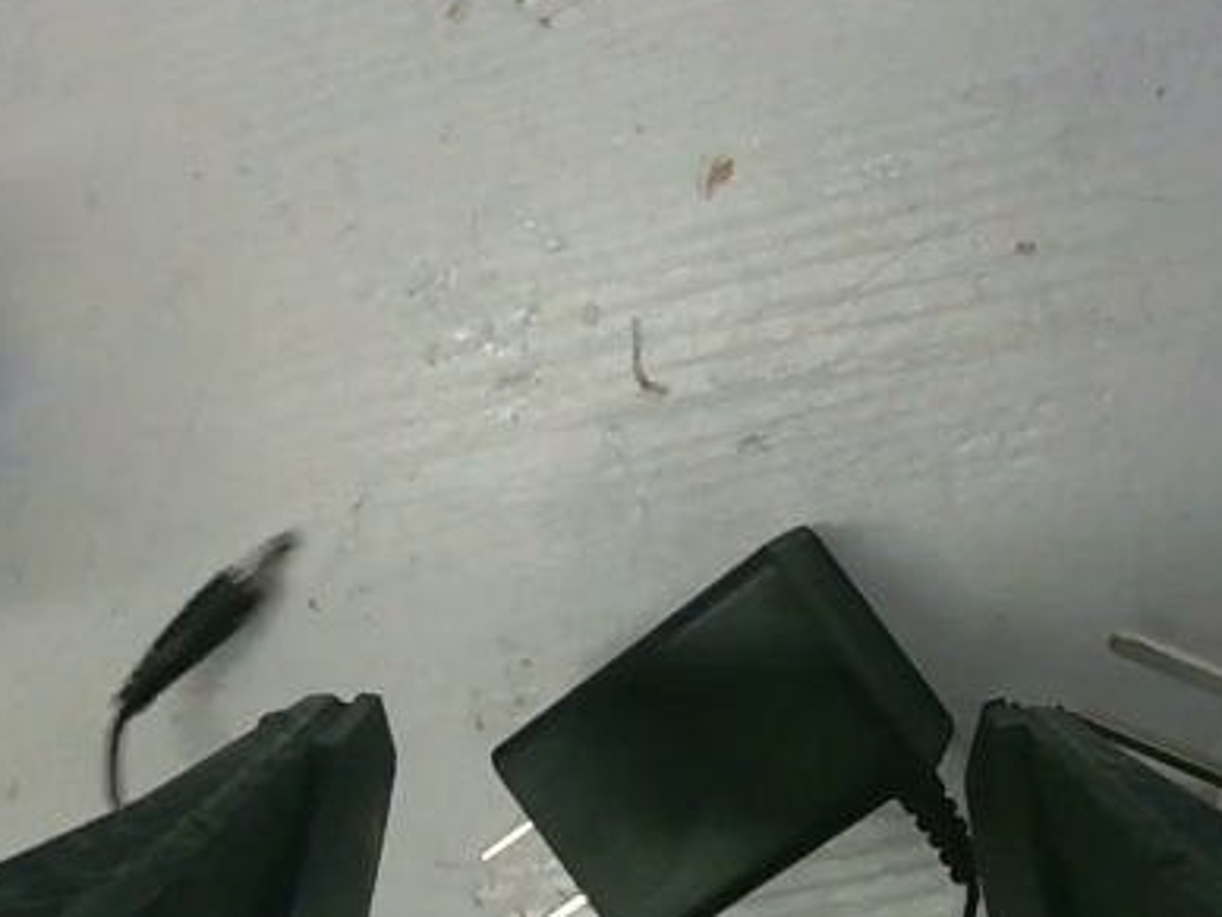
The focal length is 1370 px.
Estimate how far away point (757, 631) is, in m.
0.17
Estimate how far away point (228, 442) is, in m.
0.22
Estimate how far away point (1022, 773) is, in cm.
12.8
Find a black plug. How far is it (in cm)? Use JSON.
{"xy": [754, 729], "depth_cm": 16.8}
